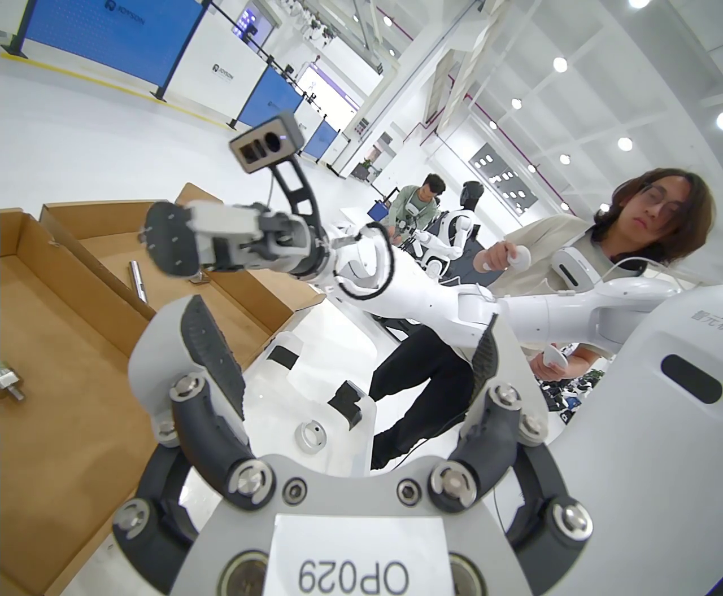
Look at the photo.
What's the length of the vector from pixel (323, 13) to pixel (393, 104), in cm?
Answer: Around 196 centimeters.
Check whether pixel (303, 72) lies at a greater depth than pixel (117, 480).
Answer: Yes.
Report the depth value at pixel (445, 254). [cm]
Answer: Around 220 centimeters.
